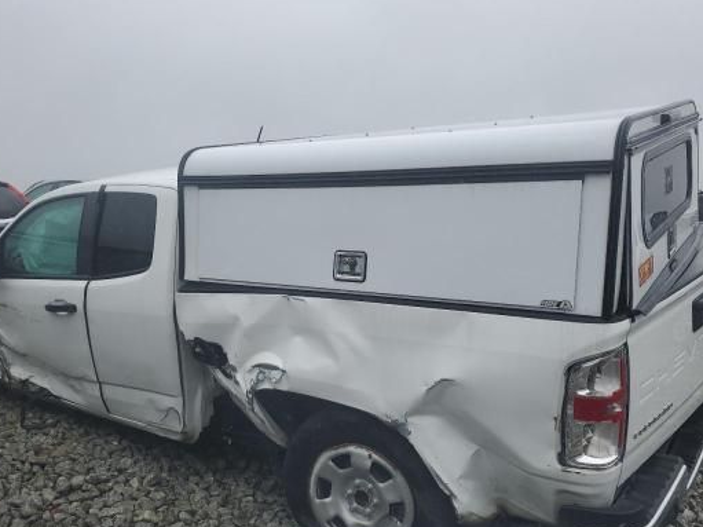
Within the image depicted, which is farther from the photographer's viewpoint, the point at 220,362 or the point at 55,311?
the point at 55,311

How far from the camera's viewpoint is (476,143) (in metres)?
2.36

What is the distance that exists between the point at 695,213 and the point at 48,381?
3.66m

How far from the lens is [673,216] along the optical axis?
2.84m

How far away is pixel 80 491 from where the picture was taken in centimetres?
336

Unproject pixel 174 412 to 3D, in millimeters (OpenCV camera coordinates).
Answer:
(-884, 739, 3344)

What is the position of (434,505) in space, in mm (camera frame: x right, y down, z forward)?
(310, 910, 2546)

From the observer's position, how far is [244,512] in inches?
127

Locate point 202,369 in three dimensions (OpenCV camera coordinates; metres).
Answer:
(-0.73, 0.52, 3.31)

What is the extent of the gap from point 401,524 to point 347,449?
36 cm

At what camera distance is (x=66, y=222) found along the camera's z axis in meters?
3.79

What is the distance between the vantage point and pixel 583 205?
215cm

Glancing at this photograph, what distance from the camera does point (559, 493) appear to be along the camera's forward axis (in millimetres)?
2274

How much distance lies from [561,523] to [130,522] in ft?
6.41

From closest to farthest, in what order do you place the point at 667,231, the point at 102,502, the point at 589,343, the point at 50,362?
the point at 589,343 < the point at 667,231 < the point at 102,502 < the point at 50,362

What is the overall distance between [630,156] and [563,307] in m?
0.52

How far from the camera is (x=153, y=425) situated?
347 centimetres

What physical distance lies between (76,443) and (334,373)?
2059mm

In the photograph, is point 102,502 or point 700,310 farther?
point 102,502

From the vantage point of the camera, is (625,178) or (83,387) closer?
(625,178)

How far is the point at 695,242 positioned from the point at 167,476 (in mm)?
2870

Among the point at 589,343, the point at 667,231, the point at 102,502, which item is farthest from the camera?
the point at 102,502

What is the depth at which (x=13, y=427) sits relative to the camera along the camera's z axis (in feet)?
13.4
